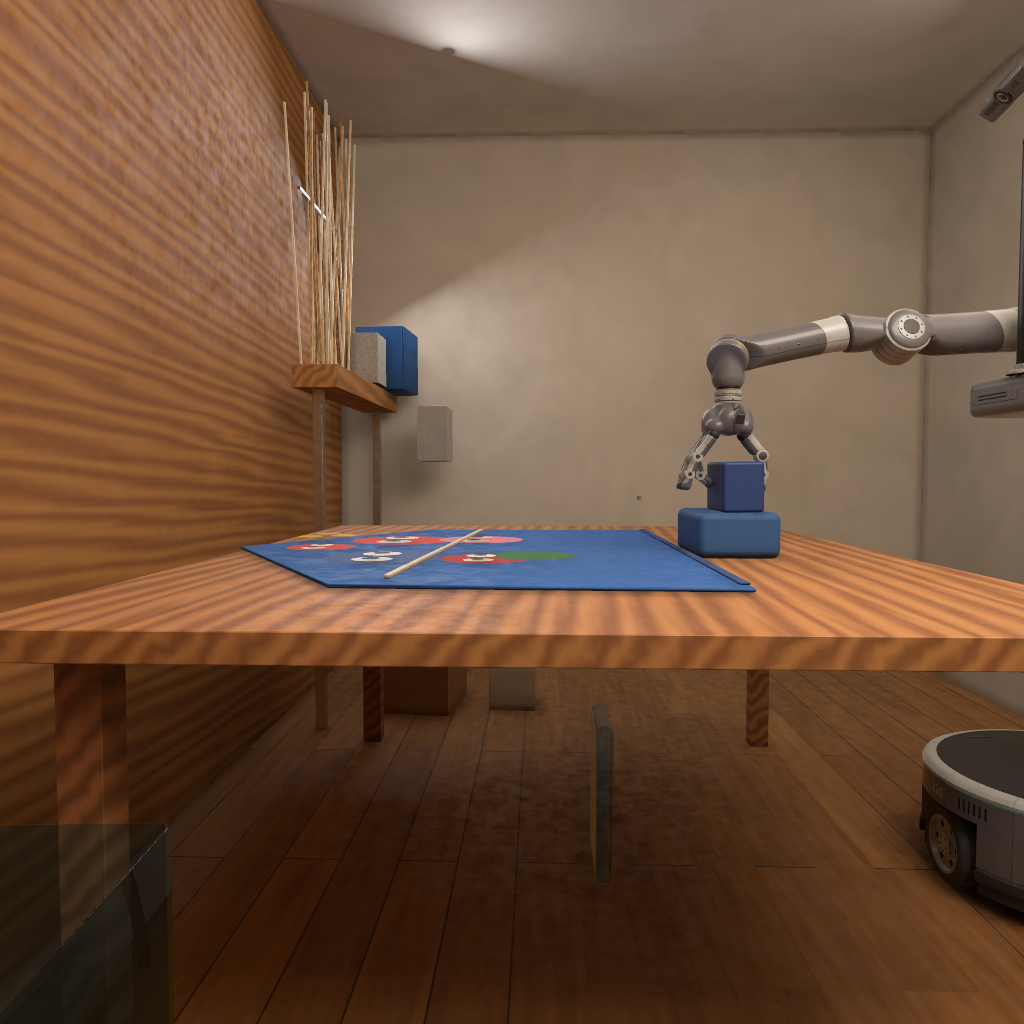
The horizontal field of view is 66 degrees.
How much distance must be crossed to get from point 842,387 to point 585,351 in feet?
4.09

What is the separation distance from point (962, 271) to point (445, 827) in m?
3.17

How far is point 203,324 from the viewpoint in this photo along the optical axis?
2293mm

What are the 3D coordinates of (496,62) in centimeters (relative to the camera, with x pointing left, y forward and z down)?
(6.1, 313.7, -177.9)

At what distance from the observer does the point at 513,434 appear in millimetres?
3879

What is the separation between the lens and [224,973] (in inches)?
57.57

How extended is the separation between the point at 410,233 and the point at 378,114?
1.738ft

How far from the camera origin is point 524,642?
2.949ft

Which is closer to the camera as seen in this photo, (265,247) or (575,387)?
(265,247)

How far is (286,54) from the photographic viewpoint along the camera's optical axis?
9.973ft

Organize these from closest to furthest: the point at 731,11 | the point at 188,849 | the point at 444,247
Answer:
the point at 188,849
the point at 731,11
the point at 444,247

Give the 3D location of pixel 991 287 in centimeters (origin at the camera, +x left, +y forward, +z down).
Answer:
(-196.1, 324.1, -91.8)

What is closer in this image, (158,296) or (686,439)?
(158,296)

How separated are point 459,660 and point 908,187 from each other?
3.86m

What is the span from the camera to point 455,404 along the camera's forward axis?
388.2cm

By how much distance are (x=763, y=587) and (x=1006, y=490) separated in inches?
95.91

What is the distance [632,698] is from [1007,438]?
1808 mm

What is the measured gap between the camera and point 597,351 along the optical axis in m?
3.85

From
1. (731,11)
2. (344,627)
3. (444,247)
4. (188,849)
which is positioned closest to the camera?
(344,627)

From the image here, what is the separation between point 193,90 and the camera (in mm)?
2223

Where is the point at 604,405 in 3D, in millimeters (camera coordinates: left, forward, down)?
(-450, 3858, -518)

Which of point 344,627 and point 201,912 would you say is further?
point 201,912

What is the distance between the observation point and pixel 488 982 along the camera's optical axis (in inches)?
56.58
